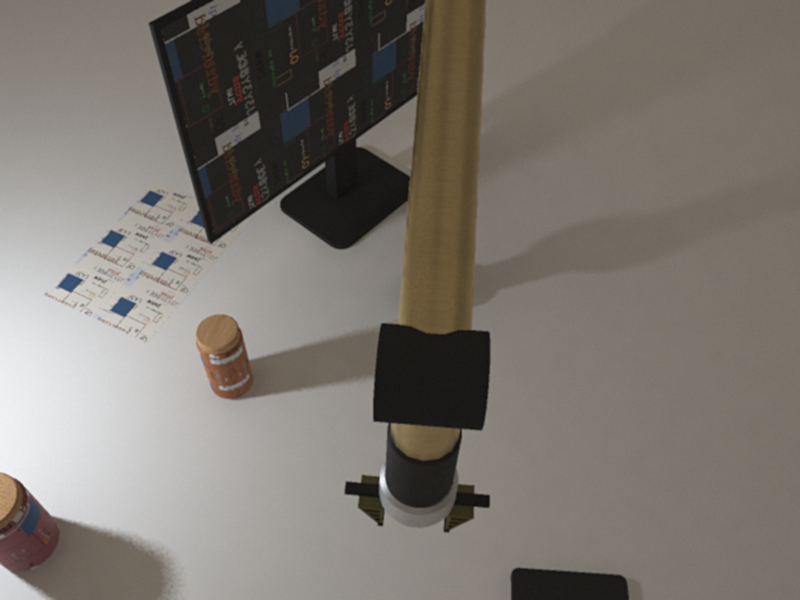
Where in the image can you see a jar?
(224,356)

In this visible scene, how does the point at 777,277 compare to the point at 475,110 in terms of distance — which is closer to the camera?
the point at 475,110

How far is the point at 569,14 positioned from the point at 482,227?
28.12 inches

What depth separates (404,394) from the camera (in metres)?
0.473

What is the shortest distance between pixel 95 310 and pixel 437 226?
0.900m

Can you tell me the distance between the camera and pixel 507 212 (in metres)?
1.400

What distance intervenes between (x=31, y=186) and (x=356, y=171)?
60.1 cm

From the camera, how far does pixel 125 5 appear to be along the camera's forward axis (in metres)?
1.773

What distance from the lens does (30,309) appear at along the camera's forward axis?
125.0 cm

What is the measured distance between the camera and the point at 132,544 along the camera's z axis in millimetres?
1022

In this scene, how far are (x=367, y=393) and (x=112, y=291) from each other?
1.533 ft

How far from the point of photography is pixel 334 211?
4.528ft

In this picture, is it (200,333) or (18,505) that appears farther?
(200,333)

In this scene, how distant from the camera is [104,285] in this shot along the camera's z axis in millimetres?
1282

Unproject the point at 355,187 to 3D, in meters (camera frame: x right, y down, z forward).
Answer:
(-0.082, -0.207, 1.418)

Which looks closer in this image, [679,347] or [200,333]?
[200,333]

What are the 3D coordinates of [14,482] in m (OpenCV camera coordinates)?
(-0.462, 0.219, 0.922)

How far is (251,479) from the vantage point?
108.0 centimetres
